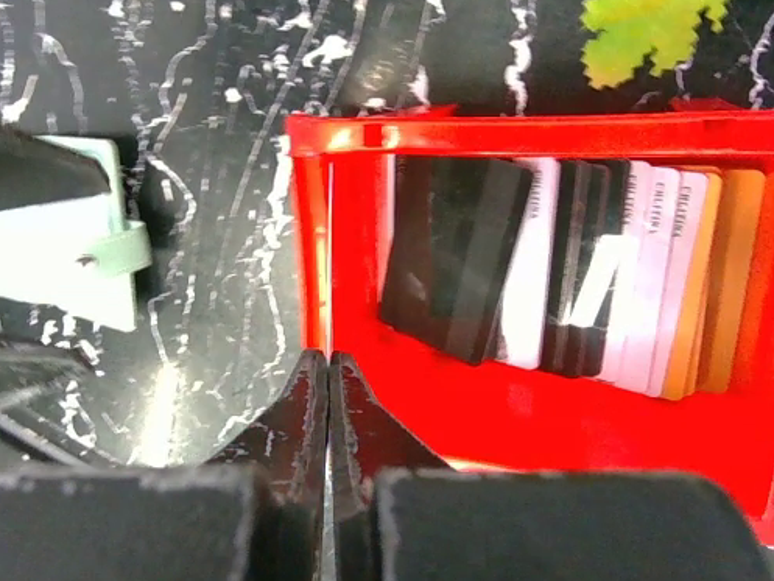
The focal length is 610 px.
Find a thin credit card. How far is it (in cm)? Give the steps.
Location: (654, 248)
Edge pixels: (631, 389), (669, 168)
Span in the image = √((669 − 631)² + (389 − 168)²) = 224 px
Actual span ≈ 8.4 cm
Depth = focal length × actual span ÷ span in the image = 610 × 8.4 ÷ 224 = 22.9 cm
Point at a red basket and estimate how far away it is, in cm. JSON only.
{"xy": [752, 438], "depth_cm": 20.8}
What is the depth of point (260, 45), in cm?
27.2
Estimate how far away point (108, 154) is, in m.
0.308
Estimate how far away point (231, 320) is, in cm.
32.9
